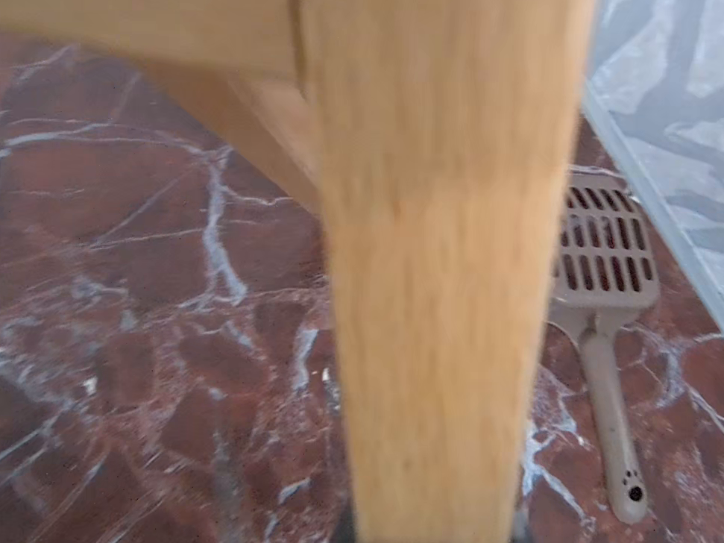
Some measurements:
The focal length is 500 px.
The camera's distance to point (x=123, y=406) comes out to 24.5 centimeters.
Depth-wise, of point (x=716, y=294) and point (x=27, y=480), the nearer is point (x=27, y=480).
Comparing how far point (x=611, y=277) and point (x=302, y=488) are from the camera, the nearer is point (x=302, y=488).
The z-distance from the camera to point (x=16, y=333) is 24.9 centimeters.
Looking through the camera, point (x=291, y=403) is about 25.6 centimeters away.
